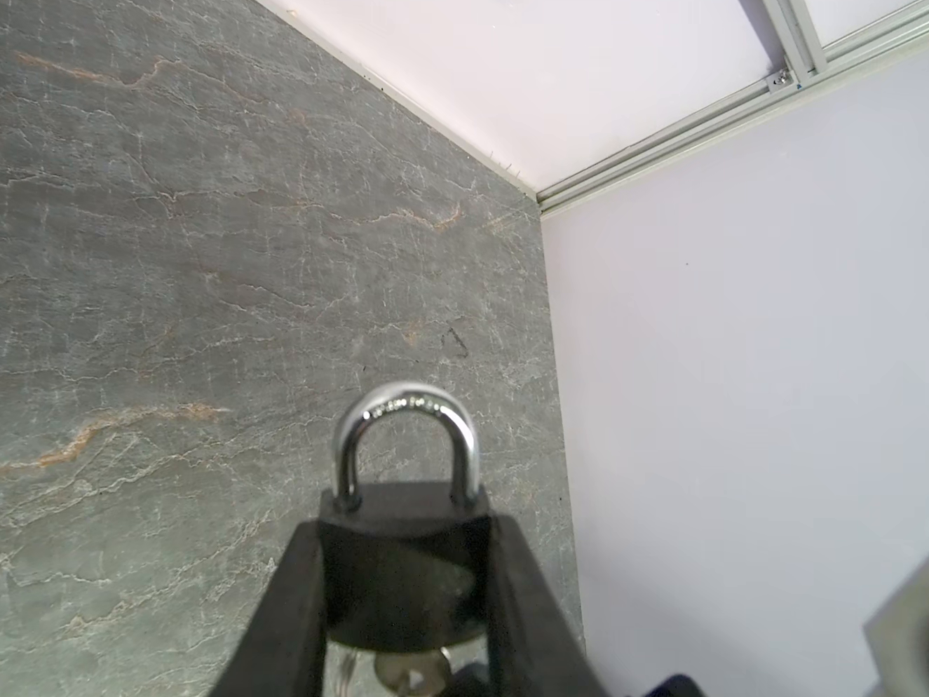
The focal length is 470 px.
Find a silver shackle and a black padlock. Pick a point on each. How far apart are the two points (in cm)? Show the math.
Silver shackle: at (394, 397), depth ≈ 8.2 cm
Black padlock: at (403, 537), depth ≈ 8.3 cm
Difference in the image plane ≈ 2.3 cm
Depth difference = 8.3 - 8.2 = 0.1 cm
Distance = √(difference in the image plane² + depth difference²) = √(2.3² + 0.1²) = 2.3 cm
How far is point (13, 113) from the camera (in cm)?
33.0
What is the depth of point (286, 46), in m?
0.525
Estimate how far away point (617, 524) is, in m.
0.628
